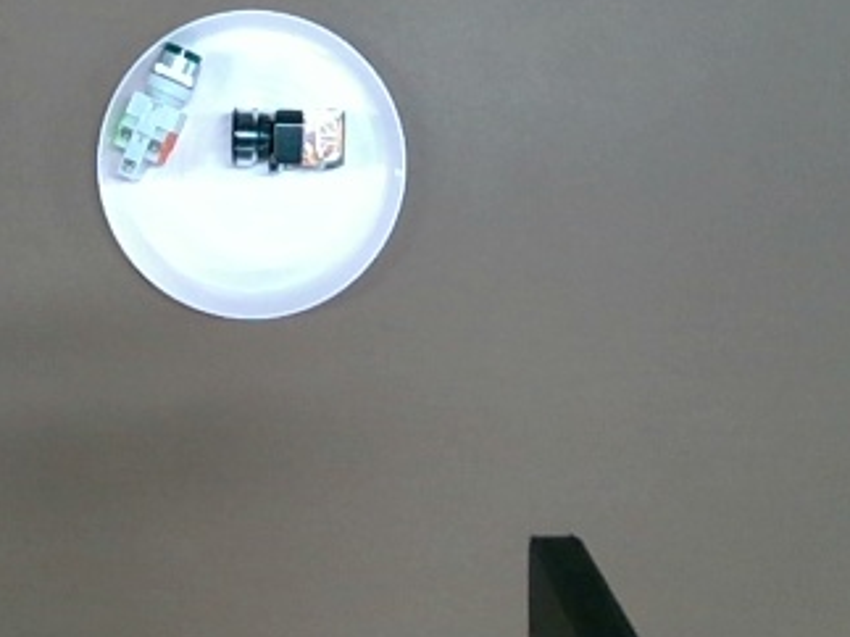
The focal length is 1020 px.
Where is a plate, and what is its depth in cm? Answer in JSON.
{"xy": [256, 243], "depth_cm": 62.6}
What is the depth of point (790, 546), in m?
0.631
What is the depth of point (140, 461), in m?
0.630
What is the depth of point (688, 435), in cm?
63.0
